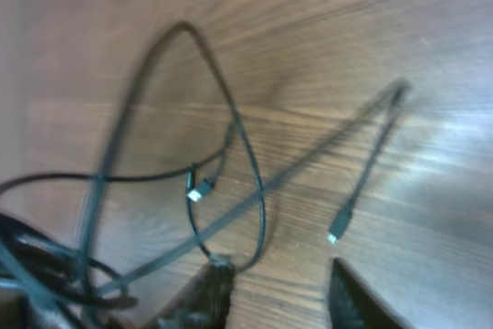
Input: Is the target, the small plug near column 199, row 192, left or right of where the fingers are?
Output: left
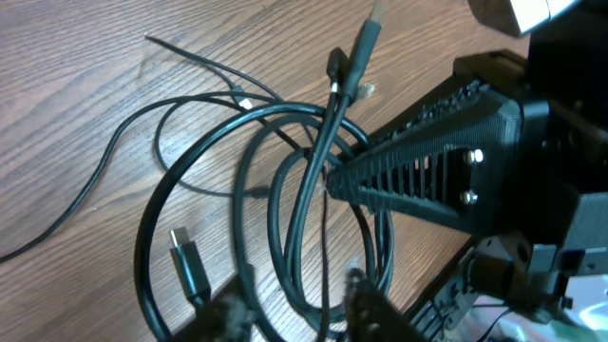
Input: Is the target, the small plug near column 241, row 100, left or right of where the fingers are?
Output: left
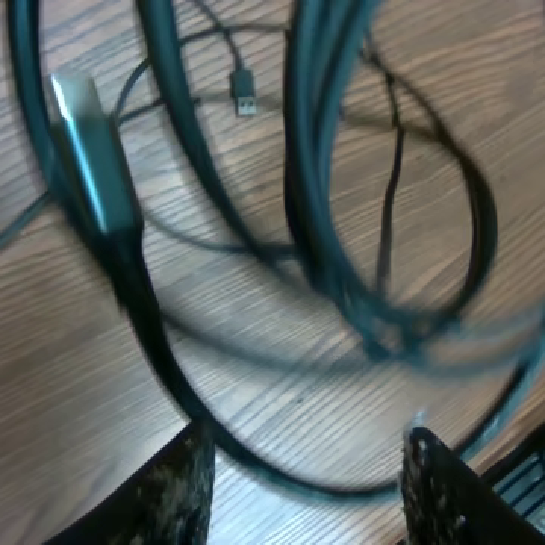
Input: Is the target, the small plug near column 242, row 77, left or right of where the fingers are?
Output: left
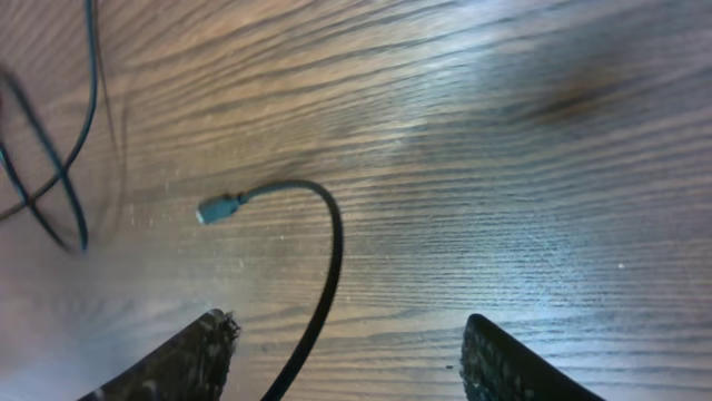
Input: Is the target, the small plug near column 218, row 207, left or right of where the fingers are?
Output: left
